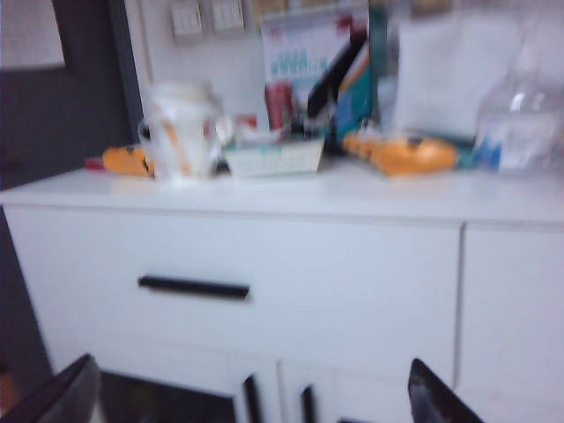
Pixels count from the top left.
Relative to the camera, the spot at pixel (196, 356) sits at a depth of 20.9 in.
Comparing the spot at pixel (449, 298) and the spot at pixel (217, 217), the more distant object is the spot at pixel (217, 217).
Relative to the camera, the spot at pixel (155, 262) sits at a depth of 19.8 in.
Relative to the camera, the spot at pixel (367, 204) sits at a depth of 15.3 in.
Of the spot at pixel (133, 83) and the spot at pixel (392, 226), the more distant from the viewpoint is the spot at pixel (133, 83).
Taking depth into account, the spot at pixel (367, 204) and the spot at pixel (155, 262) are 11.0 in apart.
